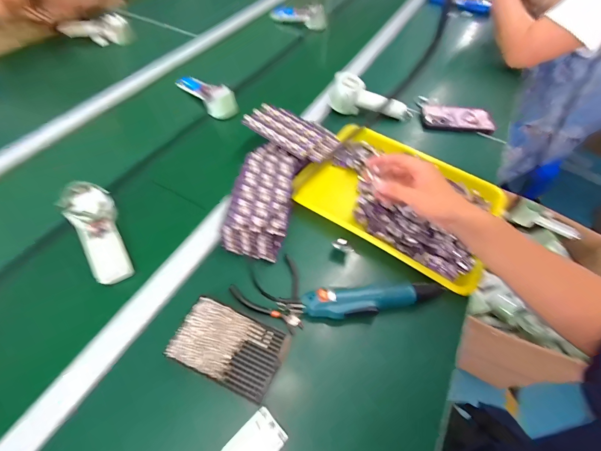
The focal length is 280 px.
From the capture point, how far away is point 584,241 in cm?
86.1

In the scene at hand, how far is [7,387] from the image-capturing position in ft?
1.82

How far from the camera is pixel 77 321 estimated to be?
2.395 ft

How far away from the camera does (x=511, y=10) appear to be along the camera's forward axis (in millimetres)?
735

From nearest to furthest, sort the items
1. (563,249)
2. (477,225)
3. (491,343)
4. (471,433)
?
(477,225) < (471,433) < (491,343) < (563,249)

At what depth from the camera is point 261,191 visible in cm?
44.6

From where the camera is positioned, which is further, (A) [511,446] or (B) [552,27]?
(B) [552,27]

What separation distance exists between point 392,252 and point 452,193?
0.12 meters

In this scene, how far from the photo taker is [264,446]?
0.31 m

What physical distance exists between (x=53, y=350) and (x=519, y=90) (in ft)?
4.66

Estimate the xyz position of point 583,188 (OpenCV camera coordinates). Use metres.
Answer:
(1.141, -0.149, 1.134)

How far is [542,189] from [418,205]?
1226 millimetres

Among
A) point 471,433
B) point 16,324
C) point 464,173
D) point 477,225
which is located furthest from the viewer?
point 16,324

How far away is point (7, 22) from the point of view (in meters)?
0.75

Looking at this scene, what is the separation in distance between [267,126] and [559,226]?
0.96 meters

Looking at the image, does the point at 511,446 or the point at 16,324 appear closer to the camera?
the point at 511,446

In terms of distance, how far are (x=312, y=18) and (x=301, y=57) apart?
0.14 meters

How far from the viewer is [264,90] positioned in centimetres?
94.8

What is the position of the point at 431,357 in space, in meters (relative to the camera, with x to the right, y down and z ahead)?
(0.208, 0.211, 0.448)

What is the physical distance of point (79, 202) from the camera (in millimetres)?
448

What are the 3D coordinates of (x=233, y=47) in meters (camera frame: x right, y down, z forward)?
(-0.214, -0.566, 0.895)

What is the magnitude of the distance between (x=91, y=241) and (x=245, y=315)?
10.54 inches

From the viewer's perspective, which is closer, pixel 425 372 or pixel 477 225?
pixel 477 225
